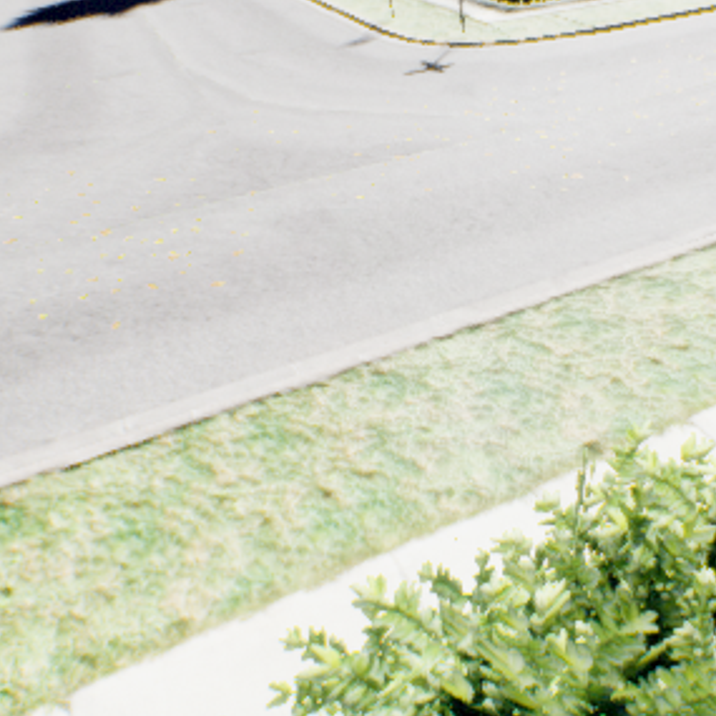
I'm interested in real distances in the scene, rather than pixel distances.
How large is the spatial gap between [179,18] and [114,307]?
53.4ft

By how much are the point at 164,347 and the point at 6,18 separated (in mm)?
21772

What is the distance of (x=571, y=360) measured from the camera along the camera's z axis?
628cm

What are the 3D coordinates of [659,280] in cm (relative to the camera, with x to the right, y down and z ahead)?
(277, -71, 703)

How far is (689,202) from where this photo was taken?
27.8 feet

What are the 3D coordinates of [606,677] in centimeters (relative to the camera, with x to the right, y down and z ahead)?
(86, 108, 283)

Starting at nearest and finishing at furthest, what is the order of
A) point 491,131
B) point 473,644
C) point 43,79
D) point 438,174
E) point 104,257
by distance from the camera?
point 473,644 < point 104,257 < point 438,174 < point 491,131 < point 43,79

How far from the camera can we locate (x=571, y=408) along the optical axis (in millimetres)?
5816

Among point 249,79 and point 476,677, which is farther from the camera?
point 249,79

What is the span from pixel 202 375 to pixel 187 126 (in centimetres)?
732

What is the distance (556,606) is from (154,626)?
2.60m

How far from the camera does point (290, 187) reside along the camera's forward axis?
1050 cm

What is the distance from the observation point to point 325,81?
14.6 meters

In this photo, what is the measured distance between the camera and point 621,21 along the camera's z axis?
621 inches

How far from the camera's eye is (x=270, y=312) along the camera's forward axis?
7.91 metres

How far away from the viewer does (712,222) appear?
26.3 ft

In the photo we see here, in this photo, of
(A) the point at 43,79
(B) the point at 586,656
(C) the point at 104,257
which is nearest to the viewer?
(B) the point at 586,656

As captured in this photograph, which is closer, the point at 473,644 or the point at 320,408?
the point at 473,644

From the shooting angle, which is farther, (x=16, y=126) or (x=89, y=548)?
(x=16, y=126)

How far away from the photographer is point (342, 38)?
699 inches

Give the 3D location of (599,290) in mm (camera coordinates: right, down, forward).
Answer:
(2197, -617, 7064)

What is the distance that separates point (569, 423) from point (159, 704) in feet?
9.68

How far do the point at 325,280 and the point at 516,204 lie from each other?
8.16 ft
